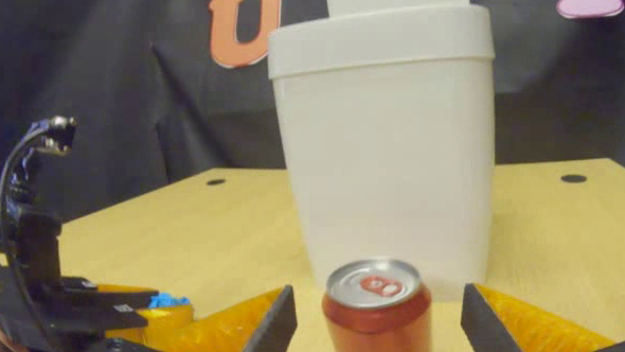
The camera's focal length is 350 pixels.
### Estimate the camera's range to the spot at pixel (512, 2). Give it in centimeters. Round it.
58 centimeters

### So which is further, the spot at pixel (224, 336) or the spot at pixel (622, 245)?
the spot at pixel (622, 245)

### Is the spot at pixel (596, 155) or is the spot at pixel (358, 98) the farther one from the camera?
the spot at pixel (596, 155)

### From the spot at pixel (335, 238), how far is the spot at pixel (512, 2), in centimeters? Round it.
72 centimeters

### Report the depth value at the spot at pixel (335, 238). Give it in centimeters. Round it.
33 centimeters

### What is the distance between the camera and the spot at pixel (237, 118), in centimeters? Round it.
104 centimeters

